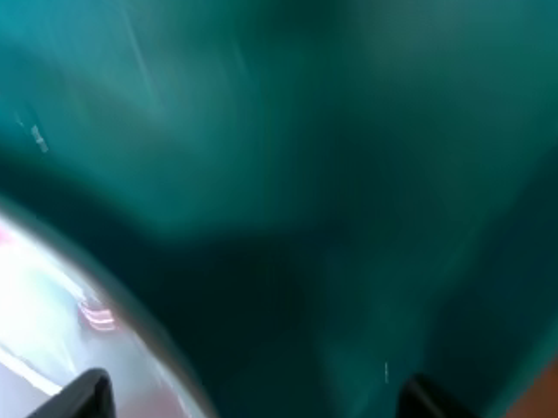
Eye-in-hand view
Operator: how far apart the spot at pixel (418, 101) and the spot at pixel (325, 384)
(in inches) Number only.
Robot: 2.3
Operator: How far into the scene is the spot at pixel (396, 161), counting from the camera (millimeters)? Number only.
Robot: 100
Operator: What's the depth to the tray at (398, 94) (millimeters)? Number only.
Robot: 97
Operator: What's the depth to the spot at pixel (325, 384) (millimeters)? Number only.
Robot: 117
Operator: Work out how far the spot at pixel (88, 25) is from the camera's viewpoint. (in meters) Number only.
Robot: 0.093
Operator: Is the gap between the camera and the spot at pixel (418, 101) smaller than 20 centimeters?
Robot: Yes
